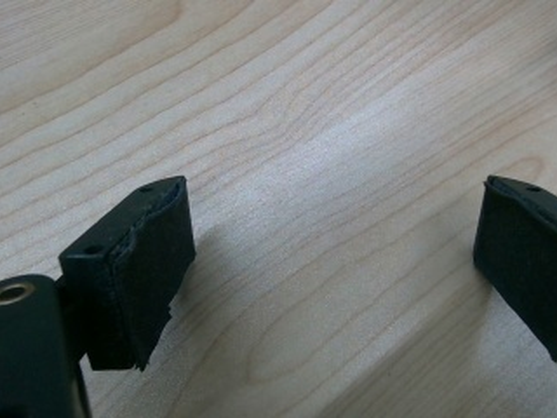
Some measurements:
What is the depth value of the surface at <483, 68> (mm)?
129

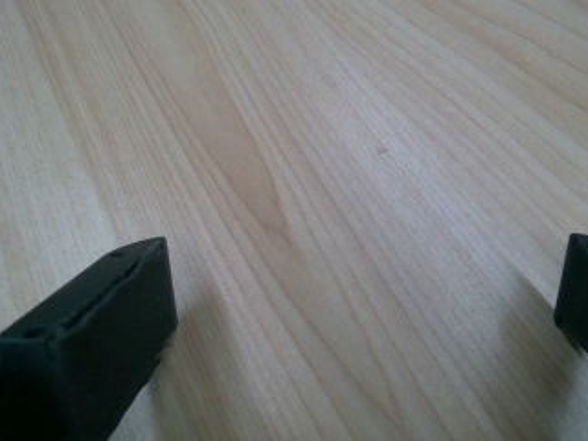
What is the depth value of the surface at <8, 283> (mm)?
107

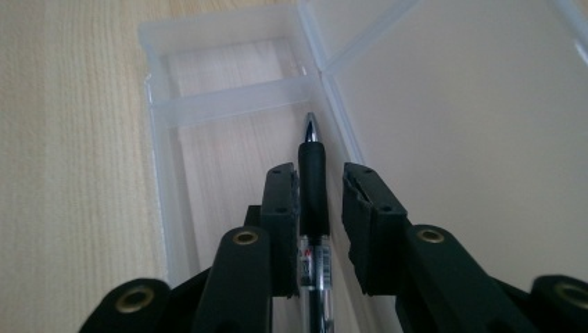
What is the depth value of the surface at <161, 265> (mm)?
116

